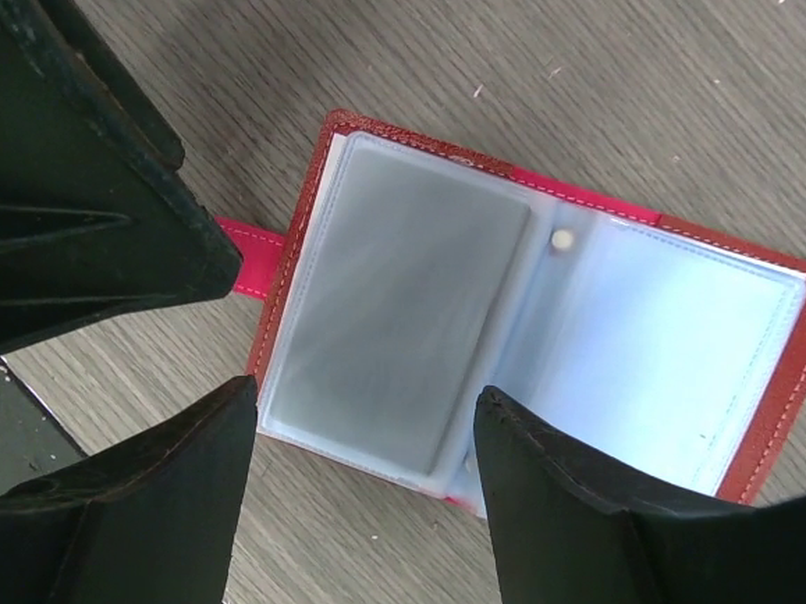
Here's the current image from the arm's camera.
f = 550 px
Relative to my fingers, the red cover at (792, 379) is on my right.
